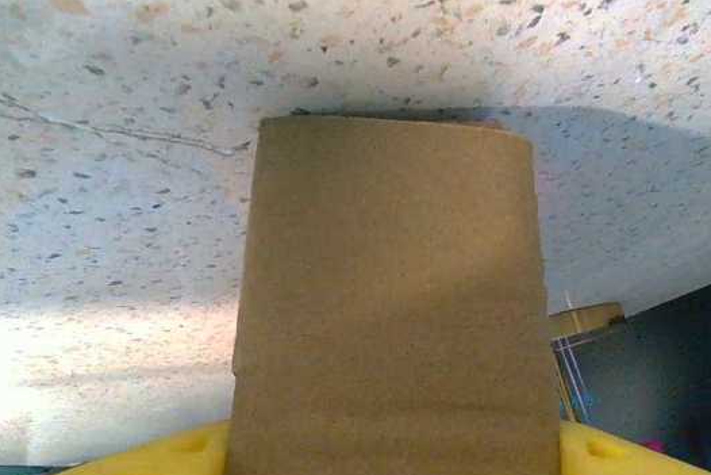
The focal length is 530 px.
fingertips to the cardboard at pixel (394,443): 0.6 in
